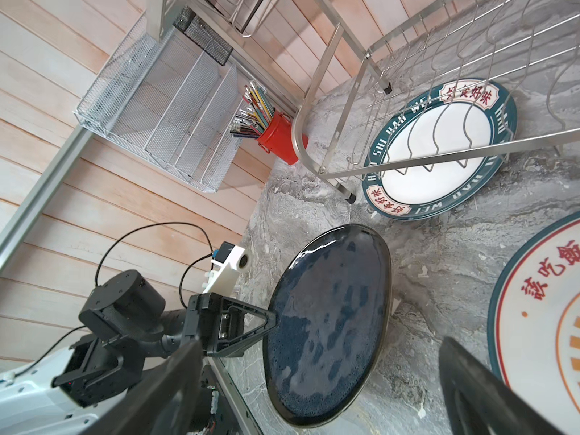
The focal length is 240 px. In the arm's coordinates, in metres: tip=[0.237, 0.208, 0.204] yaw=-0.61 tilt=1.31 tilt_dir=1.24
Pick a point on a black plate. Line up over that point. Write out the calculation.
Black plate: pixel (330, 304)
Where the gripper would land: (488, 395)
Gap right in the picture: about -0.096 m
Gap up in the picture: about 0.078 m
Picture right, in the arm's axes = (cos(yaw), sin(yaw)) = (cos(-0.61), sin(-0.61)) = (0.820, -0.573)
Picture up, in the arm's axes = (-sin(yaw), cos(yaw)) = (0.573, 0.820)
Move = gap right * picture right + gap up * picture up = -0.096 * (0.820, -0.573) + 0.078 * (0.573, 0.820) = (-0.034, 0.119) m
Goal = tip + move = (0.237, 0.208) + (-0.034, 0.119) = (0.203, 0.327) m
Length of the move = sqrt((-0.034)^2 + 0.119^2) = 0.124 m
Lined up before the move (within 0.02 m)? 0.124 >= 0.02, so no
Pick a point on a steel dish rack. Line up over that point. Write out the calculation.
Steel dish rack: pixel (533, 44)
Where the gripper would land: (488, 395)
Gap right in the picture: about 0.193 m
Gap up in the picture: about 0.313 m
Picture right, in the arm's axes = (cos(yaw), sin(yaw)) = (cos(-0.61), sin(-0.61)) = (0.820, -0.573)
Picture up, in the arm's axes = (-sin(yaw), cos(yaw)) = (0.573, 0.820)
Move = gap right * picture right + gap up * picture up = 0.193 * (0.820, -0.573) + 0.313 * (0.573, 0.820) = (0.338, 0.146) m
Goal = tip + move = (0.237, 0.208) + (0.338, 0.146) = (0.575, 0.354) m
Length of the move = sqrt(0.338^2 + 0.146^2) = 0.368 m
Lined up before the move (within 0.02 m)? 0.368 >= 0.02, so no
